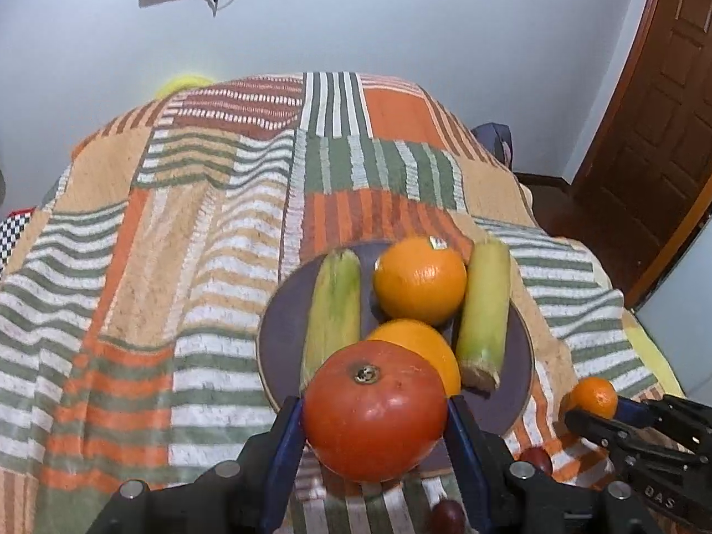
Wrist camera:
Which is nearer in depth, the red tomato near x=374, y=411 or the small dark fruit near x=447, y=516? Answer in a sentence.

Weighing the red tomato near x=374, y=411 against the small dark fruit near x=447, y=516 for camera distance, the nearer is the red tomato.

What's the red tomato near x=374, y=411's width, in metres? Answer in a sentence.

To fit around the red tomato near x=374, y=411, the fingers should spread 0.046 m.

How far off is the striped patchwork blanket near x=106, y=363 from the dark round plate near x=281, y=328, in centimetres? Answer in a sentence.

In the real scene, the dark round plate near x=281, y=328 and the striped patchwork blanket near x=106, y=363 are separated by 13.7 cm, point to point.

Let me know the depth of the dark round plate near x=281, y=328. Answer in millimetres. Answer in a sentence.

The depth of the dark round plate near x=281, y=328 is 226 mm.

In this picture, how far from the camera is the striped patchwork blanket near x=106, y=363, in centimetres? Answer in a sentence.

In camera coordinates, the striped patchwork blanket near x=106, y=363 has a depth of 18.5 cm.

